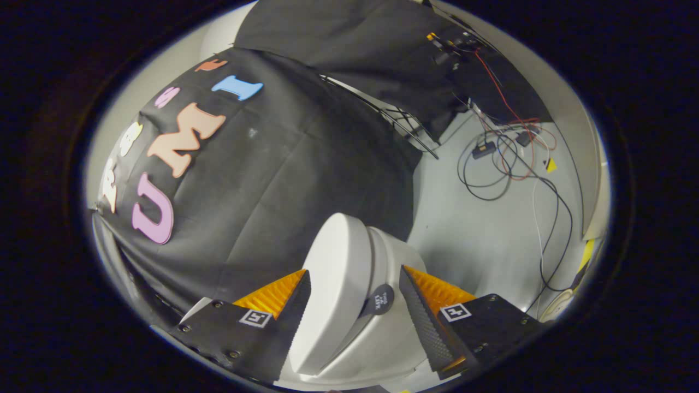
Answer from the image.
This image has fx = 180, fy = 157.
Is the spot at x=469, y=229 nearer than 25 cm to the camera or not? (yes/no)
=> No
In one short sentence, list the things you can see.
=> There are coloured letters, black cloth-like material, tangled cables, a pale grey surface, a rounded white object and two gripper fingers with orange parts and square markers.
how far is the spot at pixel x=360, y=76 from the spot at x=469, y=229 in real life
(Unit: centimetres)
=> 99.6 cm
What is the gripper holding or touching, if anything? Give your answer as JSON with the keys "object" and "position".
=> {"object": "a rounded white object with a small dark oval label or button", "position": "between the two gripper fingers, seemingly held or touched by them"}
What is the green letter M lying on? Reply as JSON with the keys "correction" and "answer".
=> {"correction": "The letter M is a peachy orange, not green.", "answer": "black cloth-like material"}
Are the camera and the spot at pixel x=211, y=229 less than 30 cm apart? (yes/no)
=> No
